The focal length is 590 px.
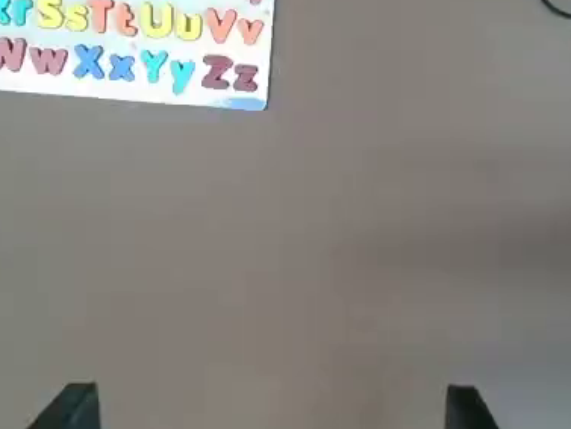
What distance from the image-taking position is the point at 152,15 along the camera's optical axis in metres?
0.587

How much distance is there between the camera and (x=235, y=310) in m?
0.644

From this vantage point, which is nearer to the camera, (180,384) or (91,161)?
(91,161)

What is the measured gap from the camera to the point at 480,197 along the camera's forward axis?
0.606 metres

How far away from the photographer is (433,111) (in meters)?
0.592

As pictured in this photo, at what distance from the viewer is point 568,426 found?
65.1 cm

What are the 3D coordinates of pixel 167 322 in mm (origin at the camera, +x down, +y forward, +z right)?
(118, 651, -129)

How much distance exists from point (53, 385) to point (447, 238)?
1.533ft

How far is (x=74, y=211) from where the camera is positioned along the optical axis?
2.072 feet

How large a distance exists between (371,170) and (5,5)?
1.331 feet

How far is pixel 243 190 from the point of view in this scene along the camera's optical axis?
61.8cm

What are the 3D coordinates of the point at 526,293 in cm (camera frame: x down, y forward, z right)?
(8.5, 62.4, 25.9)

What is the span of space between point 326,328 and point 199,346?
142mm

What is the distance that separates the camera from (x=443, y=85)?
1.923 ft

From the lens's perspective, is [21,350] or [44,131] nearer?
[44,131]

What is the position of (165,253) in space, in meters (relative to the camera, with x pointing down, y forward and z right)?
(0.042, 0.635, -0.128)

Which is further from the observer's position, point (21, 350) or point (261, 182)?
point (21, 350)

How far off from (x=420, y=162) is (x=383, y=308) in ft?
0.530

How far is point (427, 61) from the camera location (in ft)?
1.910

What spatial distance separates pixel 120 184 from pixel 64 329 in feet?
0.583

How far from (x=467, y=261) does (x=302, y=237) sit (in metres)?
0.178
